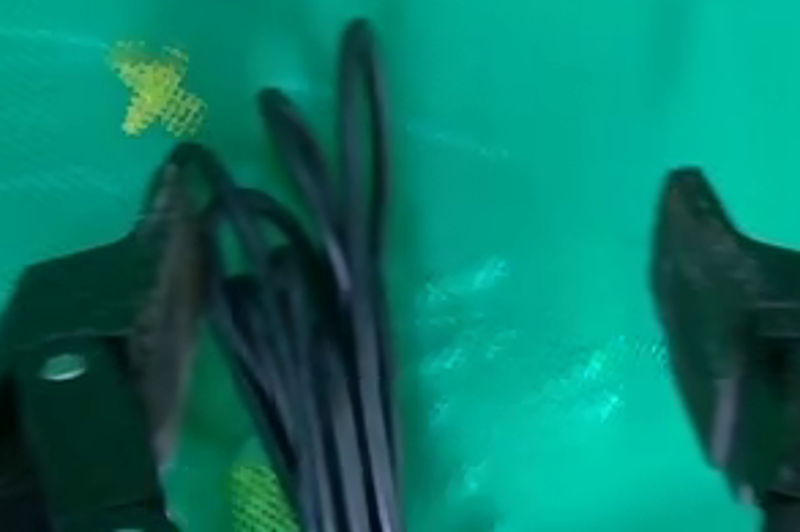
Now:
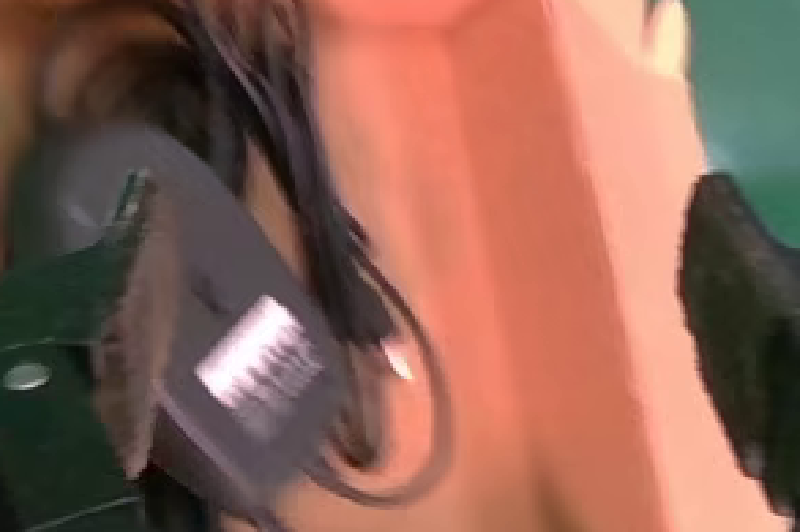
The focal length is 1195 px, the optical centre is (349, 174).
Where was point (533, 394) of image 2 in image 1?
out of view
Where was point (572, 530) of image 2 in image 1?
out of view
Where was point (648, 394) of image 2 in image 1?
out of view
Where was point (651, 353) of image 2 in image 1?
out of view
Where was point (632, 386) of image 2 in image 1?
out of view
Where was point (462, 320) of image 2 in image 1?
out of view
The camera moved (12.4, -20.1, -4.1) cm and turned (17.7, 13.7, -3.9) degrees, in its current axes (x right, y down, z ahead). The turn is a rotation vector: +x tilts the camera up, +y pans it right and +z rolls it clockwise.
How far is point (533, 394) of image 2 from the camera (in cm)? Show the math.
Match in image 1: out of view, so can't triangulate
Estimated depth ≈ 39.2 cm
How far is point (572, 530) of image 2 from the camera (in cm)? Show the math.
Match in image 1: out of view, so can't triangulate
Estimated depth ≈ 37.8 cm
